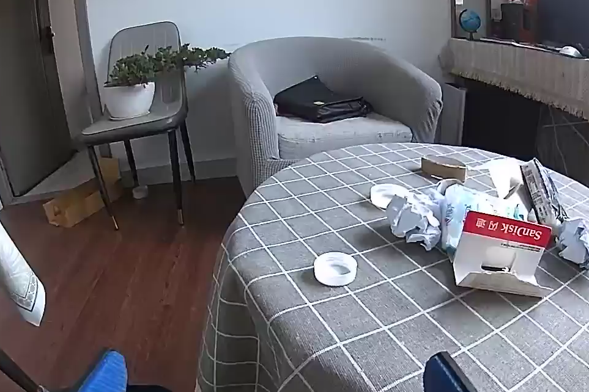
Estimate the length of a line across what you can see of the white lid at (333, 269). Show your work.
True span: about 3.3 cm
Edges: (313, 269), (357, 269)
Apparent span = 357 - 313 = 44 px
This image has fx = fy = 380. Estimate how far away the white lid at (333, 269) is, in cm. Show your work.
Distance = focal length * true span / apparent span = 380 * 3.3 / 44 = 28.5 cm
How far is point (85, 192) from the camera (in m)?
1.70
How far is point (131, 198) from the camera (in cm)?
177.3
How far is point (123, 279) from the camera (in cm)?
118.7
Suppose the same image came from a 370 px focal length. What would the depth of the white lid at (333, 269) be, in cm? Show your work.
Distance = focal length * true span / apparent span = 370 * 3.3 / 44 = 27.8 cm
